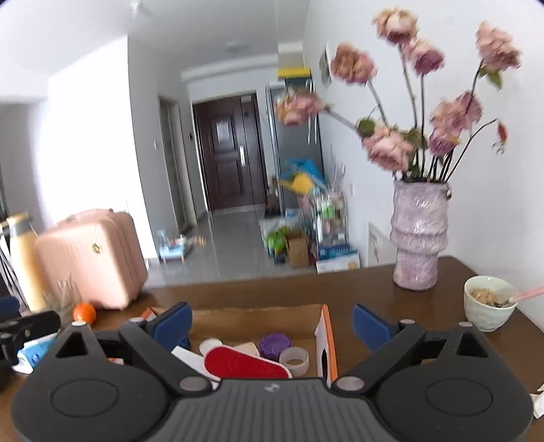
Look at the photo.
How far off is the spot at pixel (202, 137) from whoever took this picture? Reply in plain English. 4.61 meters.
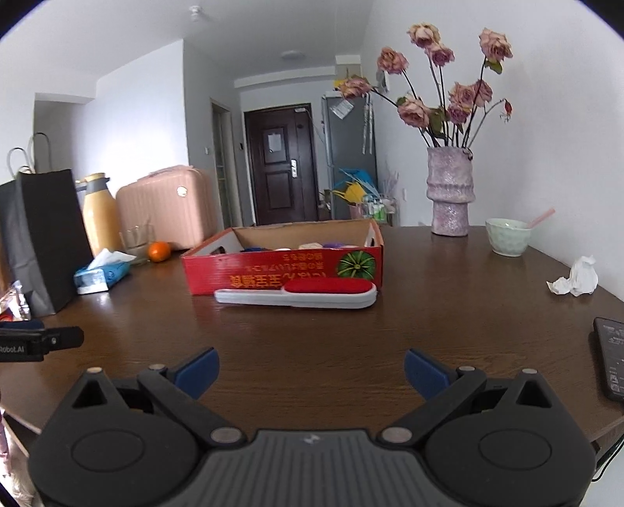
How far off is the spot at pixel (179, 372) from whoever took this picture? Reply in plain English. 0.09 meters.
